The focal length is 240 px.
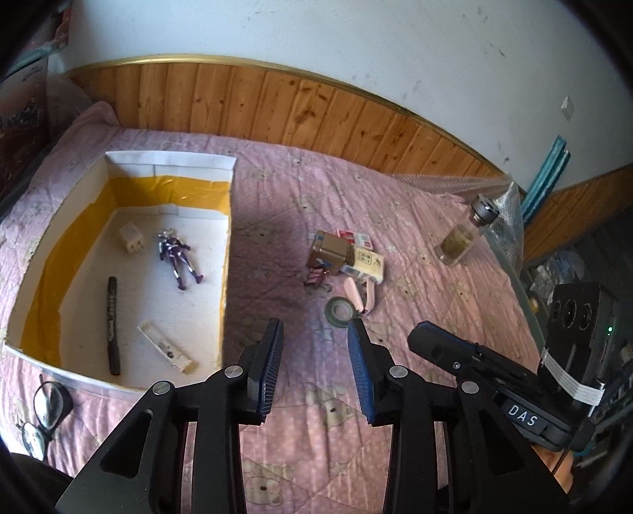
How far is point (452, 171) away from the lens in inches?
28.60

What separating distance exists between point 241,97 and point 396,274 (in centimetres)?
57.8

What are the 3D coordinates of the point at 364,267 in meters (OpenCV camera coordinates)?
(0.084, 0.008, 0.397)

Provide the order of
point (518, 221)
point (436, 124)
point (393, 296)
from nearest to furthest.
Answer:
point (393, 296) → point (436, 124) → point (518, 221)

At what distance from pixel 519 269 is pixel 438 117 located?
723mm

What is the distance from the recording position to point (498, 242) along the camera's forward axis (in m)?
0.774

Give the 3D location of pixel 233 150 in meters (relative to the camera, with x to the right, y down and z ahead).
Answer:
(-0.202, -0.283, 0.551)

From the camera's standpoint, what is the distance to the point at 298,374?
0.277m

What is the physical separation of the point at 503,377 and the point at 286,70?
68.6 centimetres

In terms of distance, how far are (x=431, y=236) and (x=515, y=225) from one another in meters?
0.564

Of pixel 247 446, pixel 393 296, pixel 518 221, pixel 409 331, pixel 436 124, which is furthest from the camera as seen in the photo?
pixel 518 221

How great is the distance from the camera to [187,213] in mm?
366

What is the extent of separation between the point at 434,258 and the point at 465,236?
93 mm

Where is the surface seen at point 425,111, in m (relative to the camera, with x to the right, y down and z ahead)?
(0.334, -0.447, 0.569)

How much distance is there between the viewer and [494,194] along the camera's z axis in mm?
759

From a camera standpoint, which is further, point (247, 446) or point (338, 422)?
point (338, 422)

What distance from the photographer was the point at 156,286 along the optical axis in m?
0.281

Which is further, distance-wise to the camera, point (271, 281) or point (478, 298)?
point (478, 298)

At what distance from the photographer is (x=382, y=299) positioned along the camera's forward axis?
398 mm

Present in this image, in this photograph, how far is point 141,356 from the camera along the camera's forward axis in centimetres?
22.0

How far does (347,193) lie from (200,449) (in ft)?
1.931

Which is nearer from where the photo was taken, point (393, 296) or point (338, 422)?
point (338, 422)

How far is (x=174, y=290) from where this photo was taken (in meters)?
0.288
